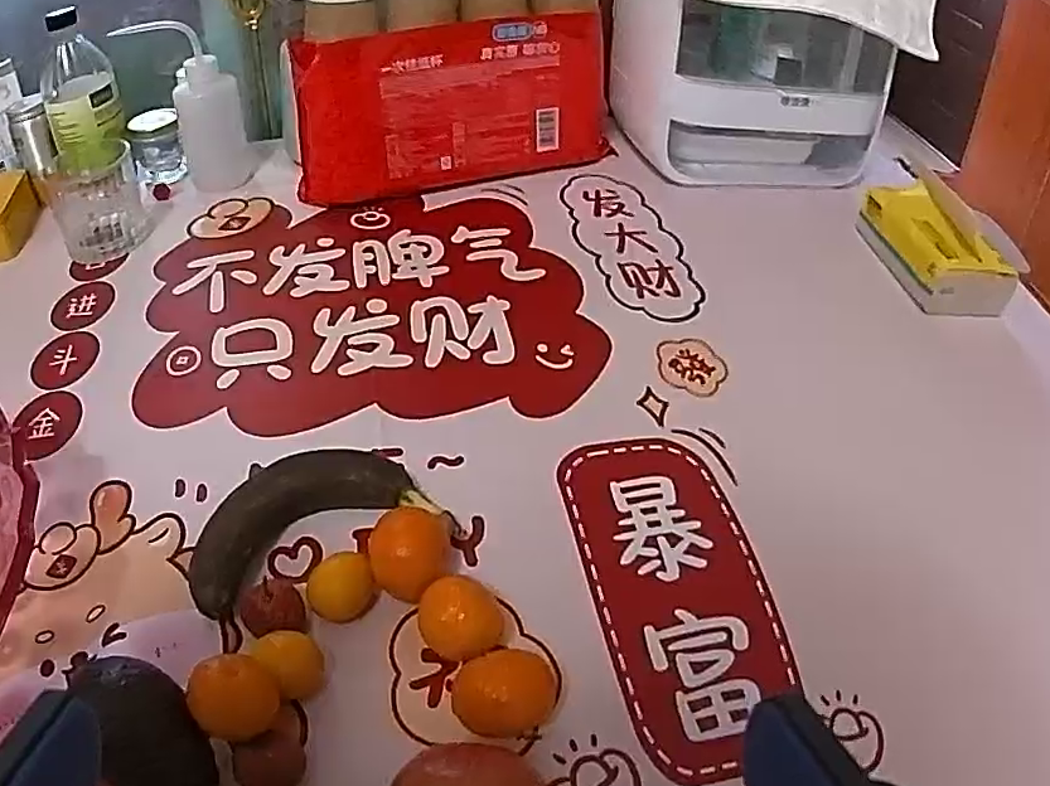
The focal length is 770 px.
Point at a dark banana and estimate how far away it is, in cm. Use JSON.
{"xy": [330, 478], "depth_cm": 40.9}
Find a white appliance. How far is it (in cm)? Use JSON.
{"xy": [765, 0], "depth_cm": 48.3}
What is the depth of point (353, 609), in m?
0.368
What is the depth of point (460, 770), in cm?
27.5
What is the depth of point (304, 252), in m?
0.599
